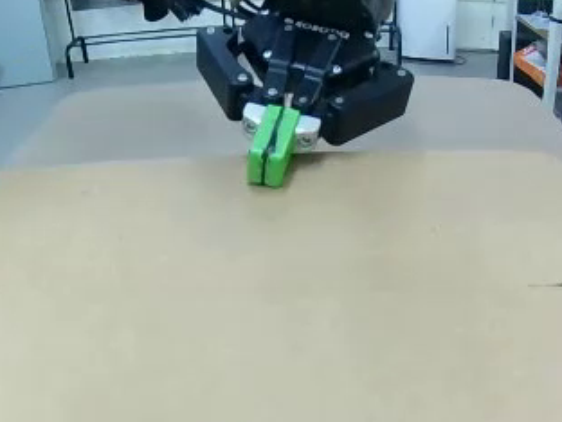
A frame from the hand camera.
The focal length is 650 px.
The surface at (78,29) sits 393 cm from the camera.
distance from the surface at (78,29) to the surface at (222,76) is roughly 396 cm
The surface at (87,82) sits 367 cm from the camera.
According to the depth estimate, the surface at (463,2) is 385 cm from the camera.
